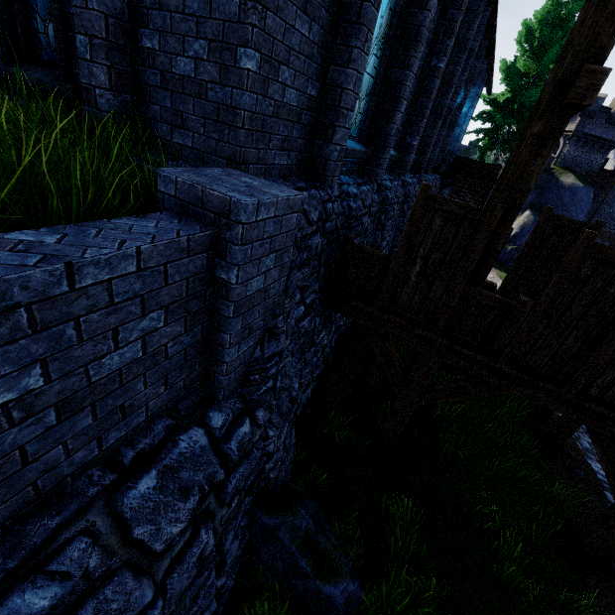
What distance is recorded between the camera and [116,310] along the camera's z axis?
216cm

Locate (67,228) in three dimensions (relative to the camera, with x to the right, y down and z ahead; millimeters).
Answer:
(-1571, -517, 2097)

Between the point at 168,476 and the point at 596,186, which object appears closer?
the point at 168,476

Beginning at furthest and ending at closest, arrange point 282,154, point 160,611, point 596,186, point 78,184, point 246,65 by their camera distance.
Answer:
1. point 596,186
2. point 282,154
3. point 246,65
4. point 160,611
5. point 78,184

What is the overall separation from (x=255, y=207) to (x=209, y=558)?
3.76 meters

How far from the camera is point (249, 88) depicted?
3533mm

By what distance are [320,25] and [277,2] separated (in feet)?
3.37

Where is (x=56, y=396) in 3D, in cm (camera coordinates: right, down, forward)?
(-160, 56, 202)

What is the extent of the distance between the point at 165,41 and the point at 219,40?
2.68 ft

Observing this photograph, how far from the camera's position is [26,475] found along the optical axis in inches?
81.4

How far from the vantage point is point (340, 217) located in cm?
595

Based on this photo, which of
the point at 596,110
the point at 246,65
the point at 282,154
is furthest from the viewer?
the point at 596,110

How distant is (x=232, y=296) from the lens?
293cm

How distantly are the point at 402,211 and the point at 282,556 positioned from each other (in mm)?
10551

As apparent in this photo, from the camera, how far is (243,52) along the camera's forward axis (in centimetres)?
338

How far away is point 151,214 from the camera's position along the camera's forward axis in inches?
104

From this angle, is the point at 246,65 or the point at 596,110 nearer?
the point at 246,65

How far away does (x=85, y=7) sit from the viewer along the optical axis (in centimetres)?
358

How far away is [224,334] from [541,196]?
44.0 metres

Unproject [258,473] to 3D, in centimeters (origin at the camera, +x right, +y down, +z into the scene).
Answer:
(-65, 218, 416)

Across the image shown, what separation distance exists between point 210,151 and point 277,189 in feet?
4.90

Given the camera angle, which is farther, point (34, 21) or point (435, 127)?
point (435, 127)

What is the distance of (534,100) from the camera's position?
19.8 metres
